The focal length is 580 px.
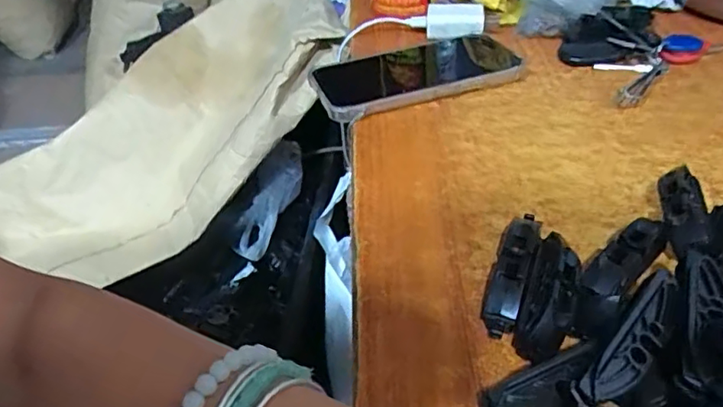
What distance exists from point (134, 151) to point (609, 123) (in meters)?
0.633

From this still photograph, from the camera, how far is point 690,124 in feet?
1.319

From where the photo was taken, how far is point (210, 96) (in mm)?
823

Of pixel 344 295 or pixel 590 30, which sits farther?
pixel 344 295

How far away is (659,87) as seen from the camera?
447mm

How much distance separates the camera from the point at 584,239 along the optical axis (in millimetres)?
321

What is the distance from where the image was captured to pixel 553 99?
17.51 inches

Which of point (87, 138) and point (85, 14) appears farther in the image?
point (85, 14)

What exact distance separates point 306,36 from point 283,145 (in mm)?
226

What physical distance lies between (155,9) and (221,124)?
0.737 meters

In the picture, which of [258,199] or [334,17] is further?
[258,199]

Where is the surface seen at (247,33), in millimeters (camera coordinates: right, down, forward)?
(-159, -238, 814)

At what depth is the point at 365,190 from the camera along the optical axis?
1.231 ft

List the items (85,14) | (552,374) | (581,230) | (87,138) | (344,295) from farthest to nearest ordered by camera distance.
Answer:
(85,14), (87,138), (344,295), (581,230), (552,374)

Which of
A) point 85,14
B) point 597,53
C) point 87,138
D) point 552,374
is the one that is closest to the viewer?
point 552,374

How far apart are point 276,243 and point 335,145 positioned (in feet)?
0.618

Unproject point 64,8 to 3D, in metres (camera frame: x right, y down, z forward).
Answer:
(-1.173, -0.773, 2.335)

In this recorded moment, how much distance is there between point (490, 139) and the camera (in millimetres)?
410

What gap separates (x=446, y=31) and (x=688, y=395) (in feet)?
1.325

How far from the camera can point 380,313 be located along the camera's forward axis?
29.1 cm

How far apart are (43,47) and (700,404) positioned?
7.704ft

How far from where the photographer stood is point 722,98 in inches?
17.01

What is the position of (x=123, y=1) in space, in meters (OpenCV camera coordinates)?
(-0.566, -0.480, 1.399)
